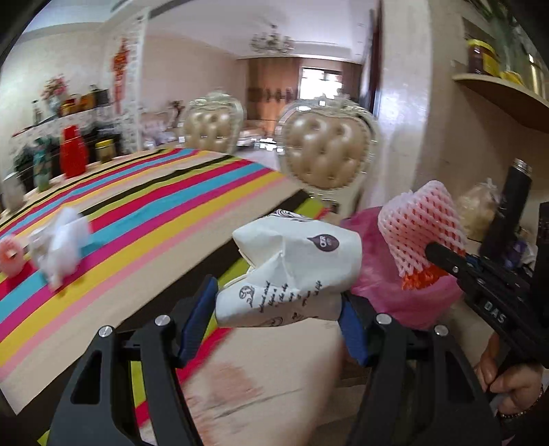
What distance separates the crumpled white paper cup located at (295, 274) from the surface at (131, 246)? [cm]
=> 30.6 cm.
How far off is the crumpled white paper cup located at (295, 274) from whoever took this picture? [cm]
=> 9.3 cm.
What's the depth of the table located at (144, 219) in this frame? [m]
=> 0.358 m.
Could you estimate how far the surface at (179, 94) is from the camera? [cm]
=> 317.5 cm.
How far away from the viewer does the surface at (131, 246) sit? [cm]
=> 28.4 cm.
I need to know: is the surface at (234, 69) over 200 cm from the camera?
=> Yes.
